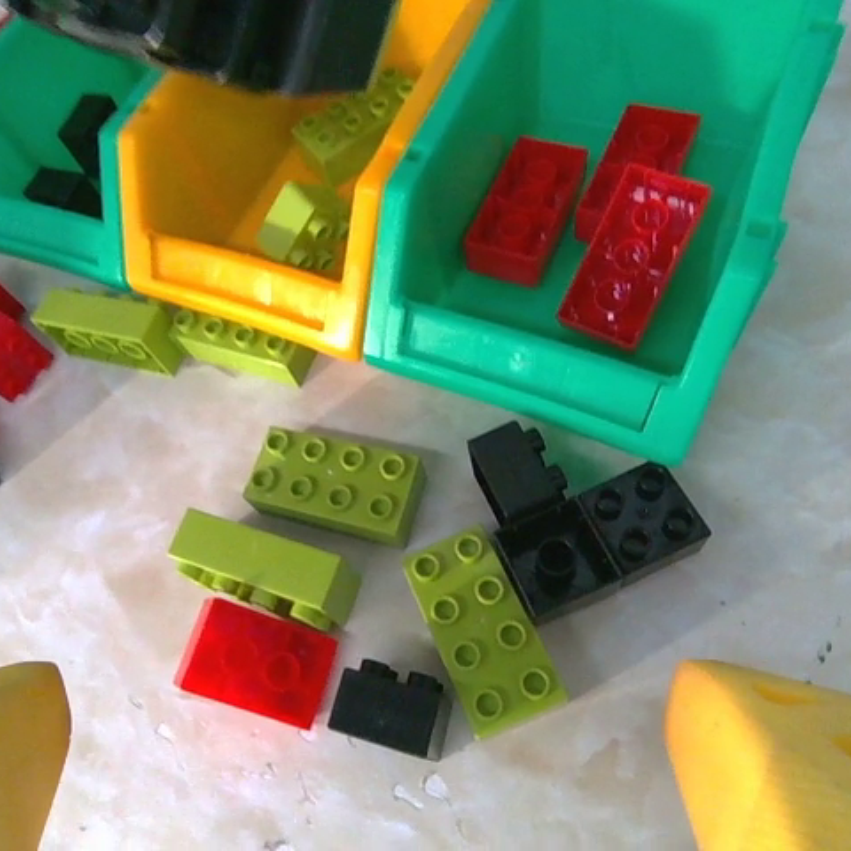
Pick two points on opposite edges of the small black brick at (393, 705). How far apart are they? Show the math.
Actual size: about 2.0 cm
Edges: (382, 745), (401, 679)
Size in the image = sqrt((401 - 382)^2 + (745 - 679)^2) = 69 px
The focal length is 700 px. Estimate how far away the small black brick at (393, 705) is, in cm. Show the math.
Depth = focal length * actual size / size in the image = 700 * 2.0 / 69 = 20.3 cm
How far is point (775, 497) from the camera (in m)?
0.245
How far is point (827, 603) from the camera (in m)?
0.226
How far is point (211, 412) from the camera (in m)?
0.314
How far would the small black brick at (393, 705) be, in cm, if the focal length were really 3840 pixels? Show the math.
Depth = focal length * actual size / size in the image = 3840 * 2.0 / 69 = 111.3 cm
